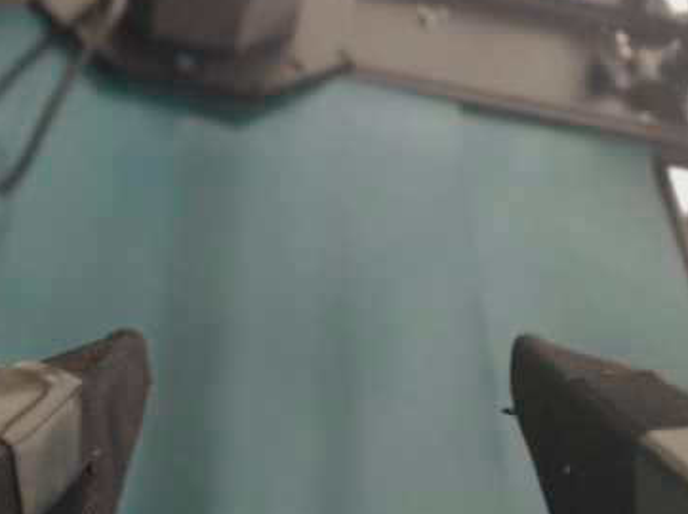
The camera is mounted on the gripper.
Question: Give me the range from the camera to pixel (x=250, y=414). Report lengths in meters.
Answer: about 0.562 meters

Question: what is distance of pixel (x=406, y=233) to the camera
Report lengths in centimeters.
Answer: about 68.4 centimeters

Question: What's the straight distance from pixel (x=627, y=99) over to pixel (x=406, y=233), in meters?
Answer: about 0.257 meters

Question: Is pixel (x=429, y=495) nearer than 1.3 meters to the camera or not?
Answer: yes

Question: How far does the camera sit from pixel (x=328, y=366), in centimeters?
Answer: about 59.6 centimeters

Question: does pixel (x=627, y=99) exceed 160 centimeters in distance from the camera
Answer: no

